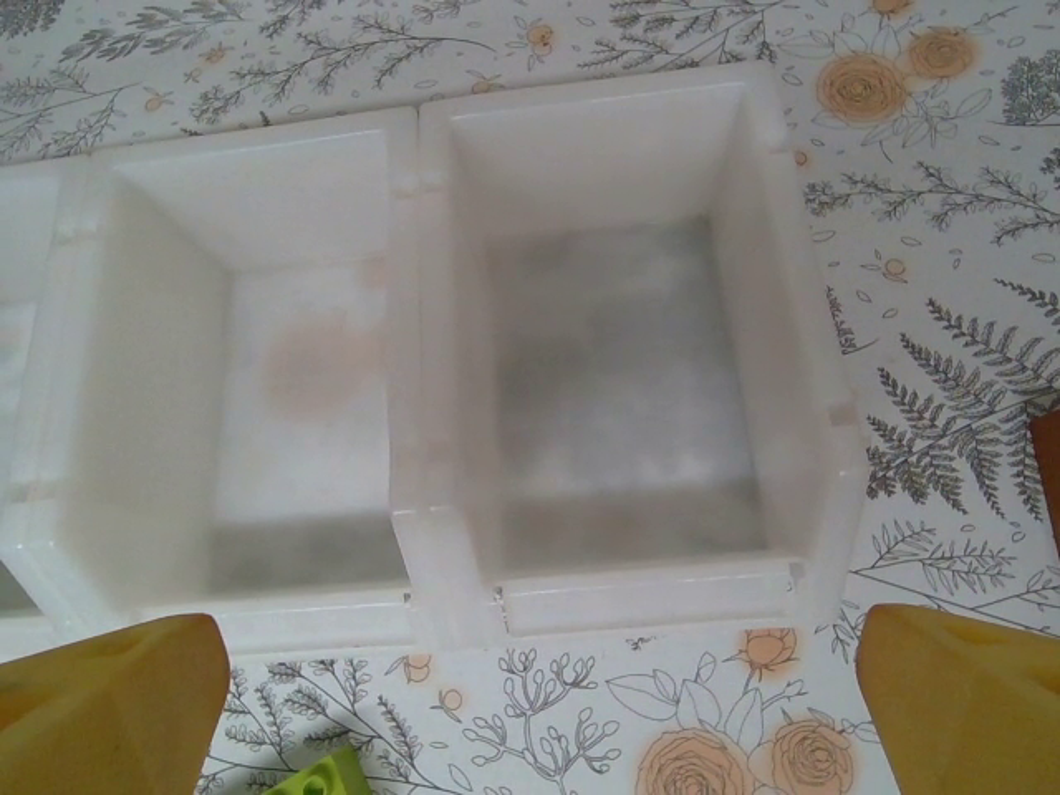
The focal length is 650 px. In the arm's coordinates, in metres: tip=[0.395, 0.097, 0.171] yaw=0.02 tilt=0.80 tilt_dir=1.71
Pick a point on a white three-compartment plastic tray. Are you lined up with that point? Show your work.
White three-compartment plastic tray: pixel (472, 371)
Where the gripper would land if lowered straight down: (586, 637)
Error right in the image ≈ -0.032 m
Error up in the image ≈ 0.083 m
Image right, in the arm's axes = (cos(yaw), sin(yaw)) = (cos(0.02), sin(0.02)) = (1.000, 0.020)
Image up, in the arm's axes = (-sin(yaw), cos(yaw)) = (-0.020, 1.000)
Move = error right × image right + error up × image up = -0.032 × (1.000, 0.020) + 0.083 × (-0.020, 1.000) = (-0.034, 0.082) m
Goal = tip + move = (0.395, 0.097) + (-0.034, 0.082) = (0.361, 0.179) m
Length of the move = √((-0.034)² + 0.082²) = 0.089 m
Lined up (within 0.02 m)? 0.089 ≥ 0.02, so no
